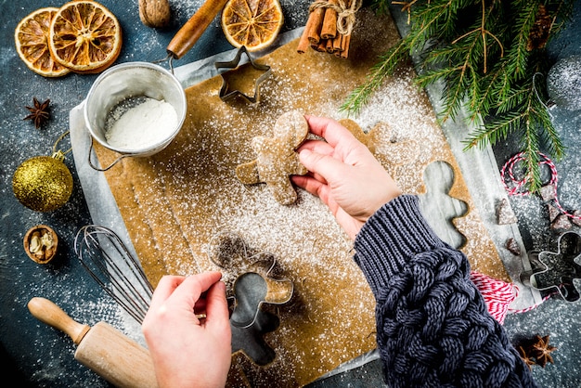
From the lens, the metal whisk at (114, 268) is about 65.0 centimeters away.
Straight-line distance, the metal whisk at (114, 268) to the dried orange slice at (37, 43): 25.1 centimeters.
Measured point to point, the gingerbread man dough shape at (277, 158) and the red and white twine at (495, 294) are 25.4 centimeters apart.
Seen from the camera, the dried orange slice at (37, 43) lies at a depth of 66.0 centimeters.
The z-distance from the camera to the gingerbread man dough shape at (277, 158) is 63.7 centimeters.
The estimated depth of the gold glitter christmas ornament at (43, 182) from the camera is 60.0 centimeters.
The red and white twine at (495, 294) is at a depth of 61.7 centimeters.
